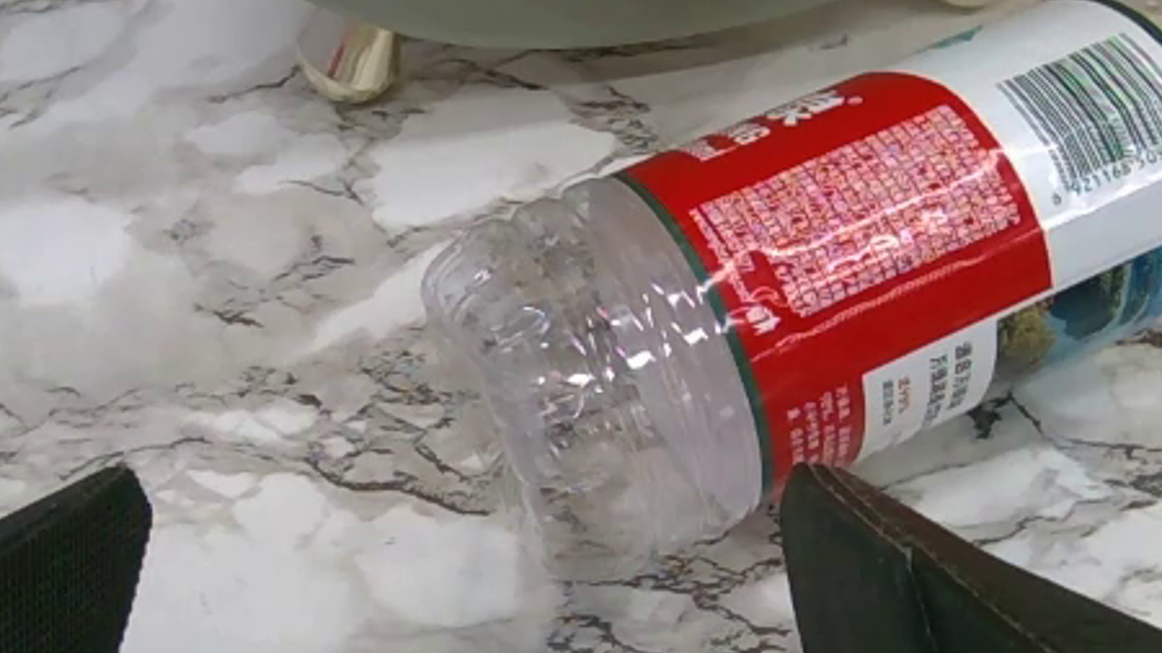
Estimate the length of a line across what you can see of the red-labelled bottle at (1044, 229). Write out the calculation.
Real span ≈ 5.6 cm
Endpoints: (968, 38), (1091, 347)
Span in the image = √((1091 − 968)² + (347 − 38)²) = 333 px
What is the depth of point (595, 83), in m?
0.27
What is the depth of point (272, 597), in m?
0.21
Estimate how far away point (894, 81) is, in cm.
18.5
